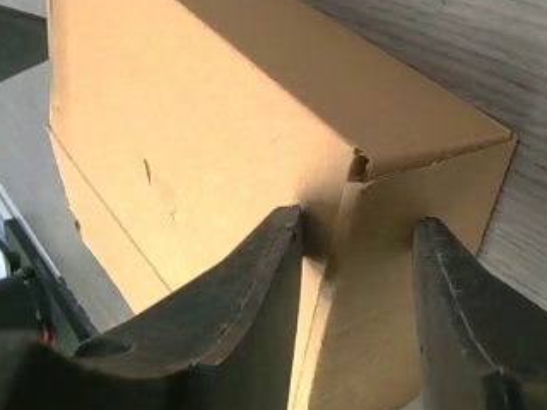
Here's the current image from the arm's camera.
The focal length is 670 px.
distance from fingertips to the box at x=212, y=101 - 0.052 metres
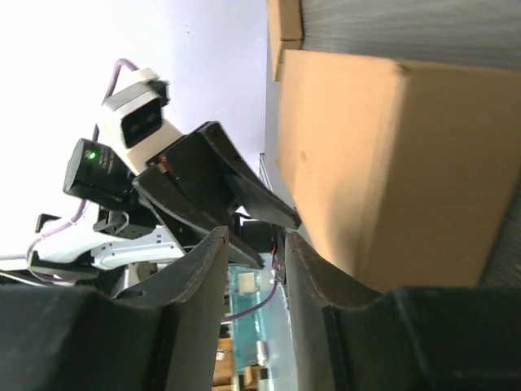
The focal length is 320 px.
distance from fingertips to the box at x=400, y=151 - 0.075 metres
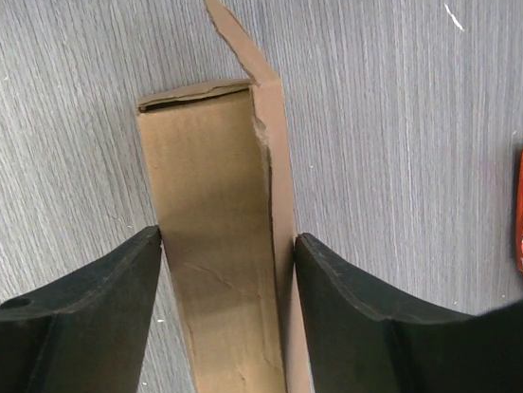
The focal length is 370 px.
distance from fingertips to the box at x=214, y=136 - 0.044 metres
